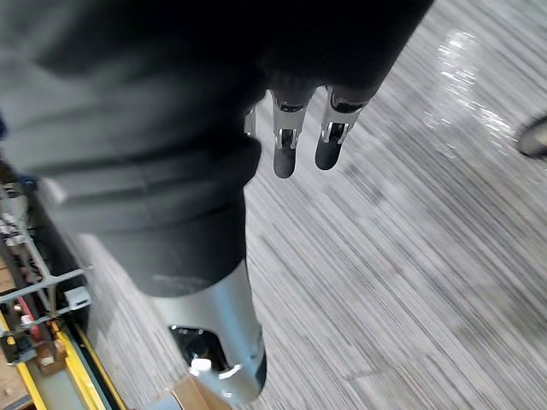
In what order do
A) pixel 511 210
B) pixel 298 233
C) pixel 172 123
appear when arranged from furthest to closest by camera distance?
pixel 298 233 → pixel 511 210 → pixel 172 123

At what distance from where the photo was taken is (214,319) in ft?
0.253

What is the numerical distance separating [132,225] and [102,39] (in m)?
0.035

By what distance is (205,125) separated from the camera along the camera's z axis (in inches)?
2.06

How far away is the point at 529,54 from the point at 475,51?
0.275 ft

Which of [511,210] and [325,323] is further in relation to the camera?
[325,323]

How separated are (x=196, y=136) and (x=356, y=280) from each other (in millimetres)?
706

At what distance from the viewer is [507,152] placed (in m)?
0.480

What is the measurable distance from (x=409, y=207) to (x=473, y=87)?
261 mm

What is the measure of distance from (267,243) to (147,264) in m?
0.777

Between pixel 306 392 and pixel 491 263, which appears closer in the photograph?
pixel 491 263

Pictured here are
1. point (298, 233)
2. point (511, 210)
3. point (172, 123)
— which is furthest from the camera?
point (298, 233)

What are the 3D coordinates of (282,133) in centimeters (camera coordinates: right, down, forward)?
(0.8, -4.8, 15.0)

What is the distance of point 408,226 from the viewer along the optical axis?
60.3cm

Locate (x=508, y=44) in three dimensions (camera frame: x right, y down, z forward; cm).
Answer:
(43.0, -30.7, 44.9)

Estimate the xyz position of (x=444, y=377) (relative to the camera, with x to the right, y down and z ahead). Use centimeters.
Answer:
(41.3, 38.2, 60.2)

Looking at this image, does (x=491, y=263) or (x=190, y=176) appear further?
(x=491, y=263)

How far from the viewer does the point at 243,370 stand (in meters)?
0.084

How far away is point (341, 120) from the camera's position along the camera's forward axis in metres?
0.139

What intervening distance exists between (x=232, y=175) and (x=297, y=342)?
90.7cm

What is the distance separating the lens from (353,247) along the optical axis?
2.202 ft

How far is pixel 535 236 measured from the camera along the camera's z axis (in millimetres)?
483

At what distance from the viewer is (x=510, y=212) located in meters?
0.501
